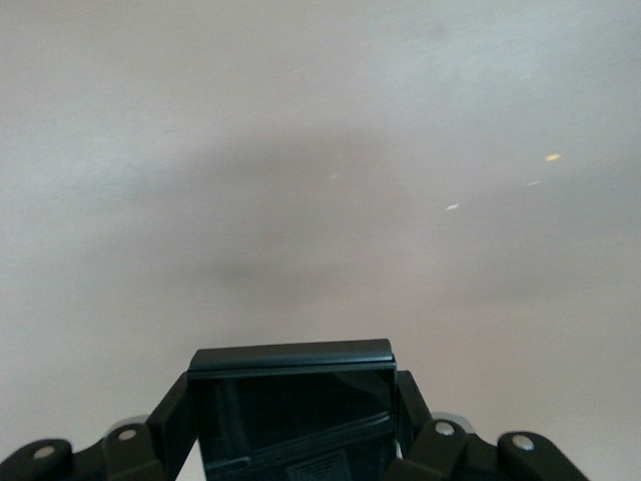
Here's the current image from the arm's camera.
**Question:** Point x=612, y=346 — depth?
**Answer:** about 13.3 in

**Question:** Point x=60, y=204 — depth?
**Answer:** about 13.4 in

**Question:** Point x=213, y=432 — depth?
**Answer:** about 5.5 in

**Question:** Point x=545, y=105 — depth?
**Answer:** about 11.1 in

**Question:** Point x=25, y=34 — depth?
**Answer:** about 11.7 in

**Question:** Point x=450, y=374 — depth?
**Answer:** about 14.2 in

